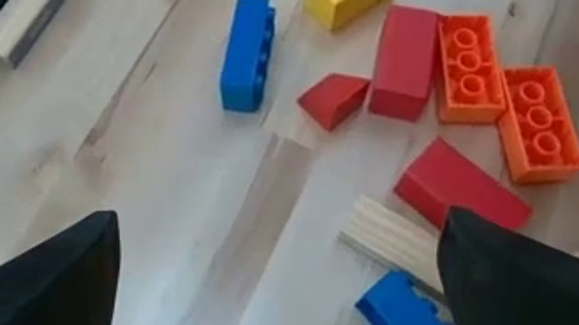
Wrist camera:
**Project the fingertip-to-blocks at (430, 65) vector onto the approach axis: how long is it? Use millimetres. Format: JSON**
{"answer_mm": 224}

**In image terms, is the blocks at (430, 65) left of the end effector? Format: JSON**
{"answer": false}

